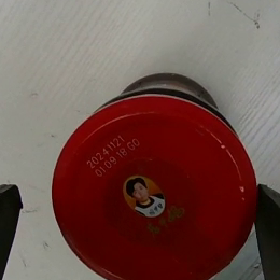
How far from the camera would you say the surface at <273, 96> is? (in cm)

25.5 cm

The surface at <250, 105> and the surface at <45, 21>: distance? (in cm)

13.4 cm

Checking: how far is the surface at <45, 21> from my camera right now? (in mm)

258 mm

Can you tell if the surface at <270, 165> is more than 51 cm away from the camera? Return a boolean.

false

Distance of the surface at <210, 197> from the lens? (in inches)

5.1 in

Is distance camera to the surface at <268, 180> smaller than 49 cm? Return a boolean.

true

